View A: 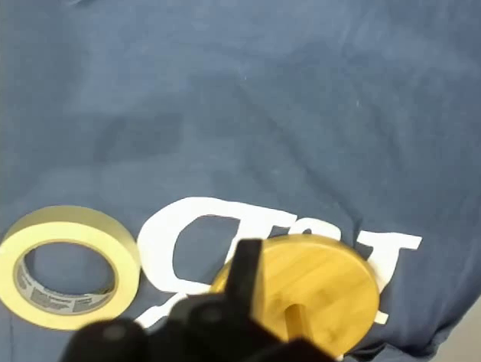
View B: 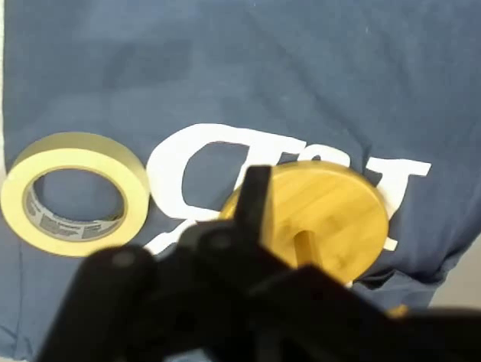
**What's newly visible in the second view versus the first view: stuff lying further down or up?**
down

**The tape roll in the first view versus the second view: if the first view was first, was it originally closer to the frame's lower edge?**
yes

